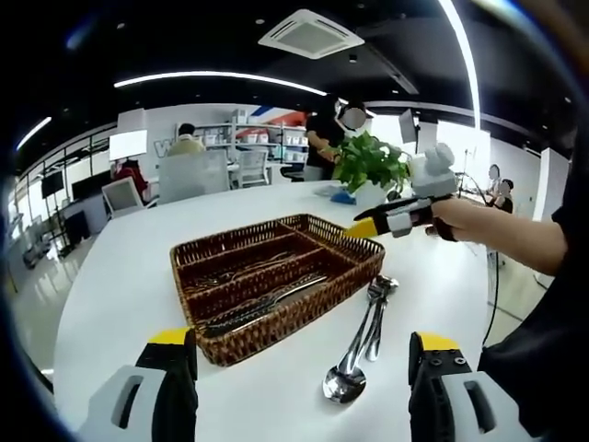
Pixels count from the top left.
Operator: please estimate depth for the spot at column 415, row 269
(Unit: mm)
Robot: 381 millimeters
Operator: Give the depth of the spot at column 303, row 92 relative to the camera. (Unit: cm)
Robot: 395.9 centimeters
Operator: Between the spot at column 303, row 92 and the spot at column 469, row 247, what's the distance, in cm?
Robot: 510.3 centimeters
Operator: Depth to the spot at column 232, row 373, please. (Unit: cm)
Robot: 16.5 centimeters
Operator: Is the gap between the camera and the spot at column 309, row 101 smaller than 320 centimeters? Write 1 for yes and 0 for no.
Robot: 0
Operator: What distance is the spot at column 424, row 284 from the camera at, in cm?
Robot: 33.0 centimeters
